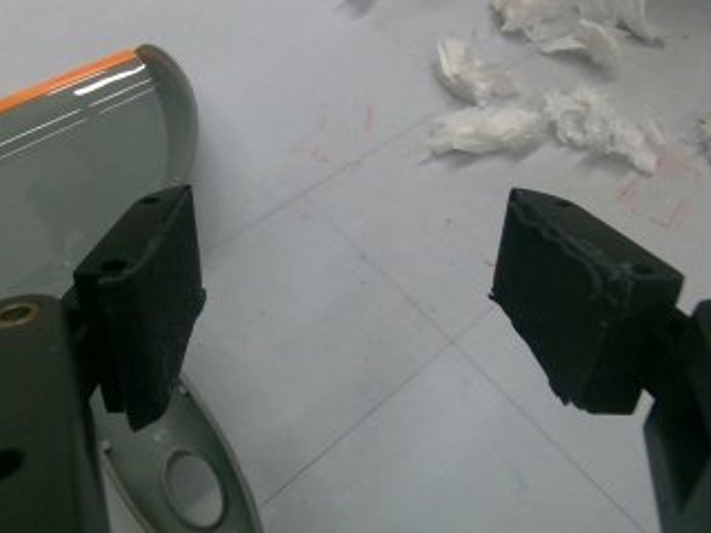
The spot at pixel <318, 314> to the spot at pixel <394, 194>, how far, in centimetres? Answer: 7.0 centimetres
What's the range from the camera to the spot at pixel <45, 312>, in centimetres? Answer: 7.2 centimetres
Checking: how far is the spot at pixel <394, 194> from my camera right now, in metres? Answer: 0.221 metres
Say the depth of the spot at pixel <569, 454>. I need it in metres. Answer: 0.166 metres
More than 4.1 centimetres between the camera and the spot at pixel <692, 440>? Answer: Yes
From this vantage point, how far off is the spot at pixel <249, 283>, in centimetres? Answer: 19.0 centimetres
